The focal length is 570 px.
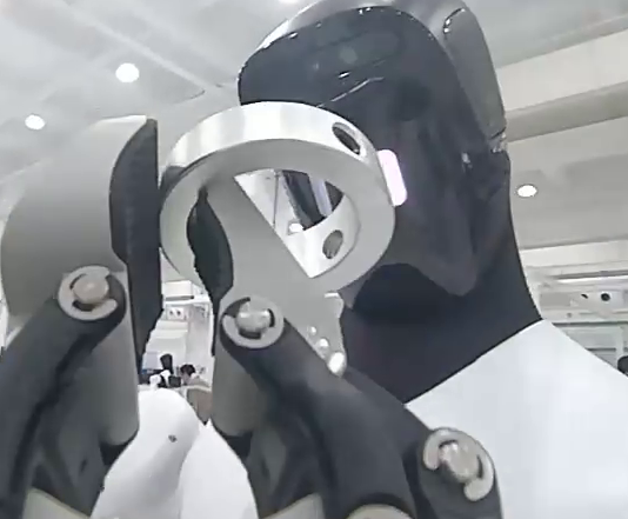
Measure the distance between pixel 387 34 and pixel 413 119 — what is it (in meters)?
0.056

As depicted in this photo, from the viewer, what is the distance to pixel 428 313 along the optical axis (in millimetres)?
421

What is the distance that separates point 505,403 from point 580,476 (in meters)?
0.051

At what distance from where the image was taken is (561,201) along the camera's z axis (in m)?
7.690

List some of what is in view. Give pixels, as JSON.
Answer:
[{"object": "large metal ring", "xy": [278, 201]}]

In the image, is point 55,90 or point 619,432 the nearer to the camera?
point 619,432

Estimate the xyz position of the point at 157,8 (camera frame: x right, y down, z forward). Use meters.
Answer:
(-1.486, -2.457, 5.124)

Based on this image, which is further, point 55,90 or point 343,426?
point 55,90

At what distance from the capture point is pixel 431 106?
0.366 metres

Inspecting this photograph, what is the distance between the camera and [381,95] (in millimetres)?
369

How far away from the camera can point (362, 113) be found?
0.377 m

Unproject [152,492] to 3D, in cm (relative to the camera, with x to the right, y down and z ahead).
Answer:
(-13.2, 19.3, 47.3)

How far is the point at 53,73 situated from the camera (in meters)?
5.837

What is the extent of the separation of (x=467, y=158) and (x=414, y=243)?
0.064 m

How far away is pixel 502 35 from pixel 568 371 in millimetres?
6246

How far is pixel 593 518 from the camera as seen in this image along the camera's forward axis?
0.298 meters

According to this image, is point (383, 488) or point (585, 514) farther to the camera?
point (585, 514)

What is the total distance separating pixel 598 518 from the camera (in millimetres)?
298
